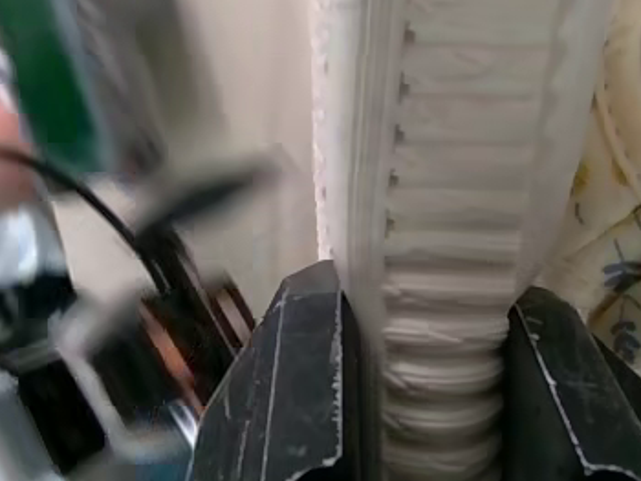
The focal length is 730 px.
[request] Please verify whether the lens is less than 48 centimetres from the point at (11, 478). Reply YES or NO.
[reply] YES
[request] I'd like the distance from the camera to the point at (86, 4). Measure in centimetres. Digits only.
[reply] 37.9
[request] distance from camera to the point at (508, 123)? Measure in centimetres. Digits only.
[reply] 6.7
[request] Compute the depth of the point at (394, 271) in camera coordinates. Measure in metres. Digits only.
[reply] 0.074
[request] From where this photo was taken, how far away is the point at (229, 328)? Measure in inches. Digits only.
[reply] 10.0
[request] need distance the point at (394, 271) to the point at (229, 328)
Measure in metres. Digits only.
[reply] 0.187
